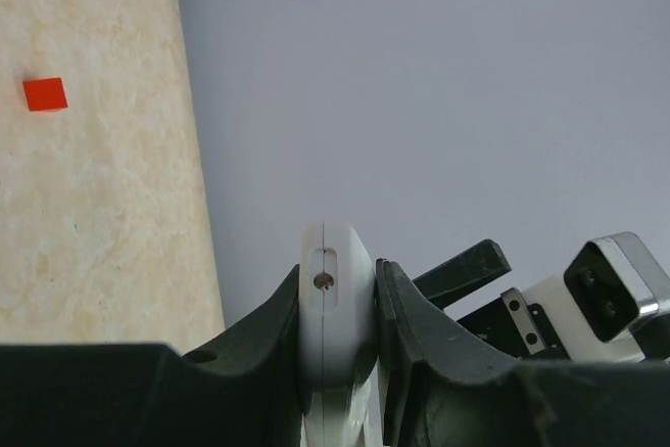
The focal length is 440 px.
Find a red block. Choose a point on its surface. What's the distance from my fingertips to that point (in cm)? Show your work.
Where the fingertips would meet: pixel (348, 271), depth ≈ 14.9 cm
Red block: pixel (44, 90), depth ≈ 37.4 cm
Forward = object depth - fingertip depth = 37.4 - 14.9 = 22.5 cm
Right of the fingertips ≈ -26.0 cm
Down from the fingertips ≈ -12.5 cm
Distance = sqrt(forward^2 + right^2 + down^2) = sqrt(22.5^2 + (-26.0)^2 + (-12.5)^2) = 36.6 cm
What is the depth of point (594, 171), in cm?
82.9
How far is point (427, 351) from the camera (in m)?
0.08
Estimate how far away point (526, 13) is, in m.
0.80
